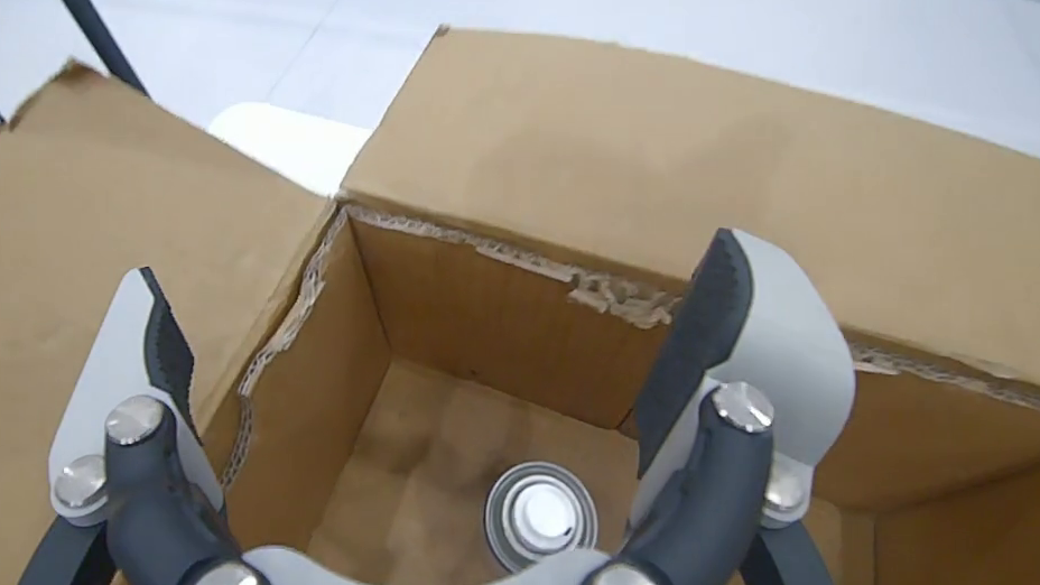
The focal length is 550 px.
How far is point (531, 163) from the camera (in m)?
0.24
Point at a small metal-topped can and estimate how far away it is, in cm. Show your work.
Position in the image: (539, 510)
Opposite edges: (485, 529), (589, 493)
Size in the image = √((589 − 485)² + (529 − 493)²) = 110 px
Real size ≈ 4.4 cm
Depth = focal length × real size / size in the image = 550 × 4.4 / 110 = 22.0 cm
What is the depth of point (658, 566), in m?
0.07
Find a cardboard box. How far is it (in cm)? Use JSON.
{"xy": [470, 317], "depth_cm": 27.6}
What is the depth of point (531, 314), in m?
0.25
